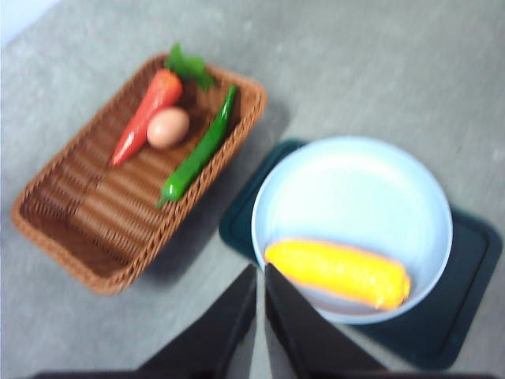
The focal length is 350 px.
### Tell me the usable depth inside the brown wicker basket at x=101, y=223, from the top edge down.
about 56 millimeters

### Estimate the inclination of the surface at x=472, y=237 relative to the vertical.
about 87°

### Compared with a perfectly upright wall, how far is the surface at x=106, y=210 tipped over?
about 89°

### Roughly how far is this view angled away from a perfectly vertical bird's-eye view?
about 32°

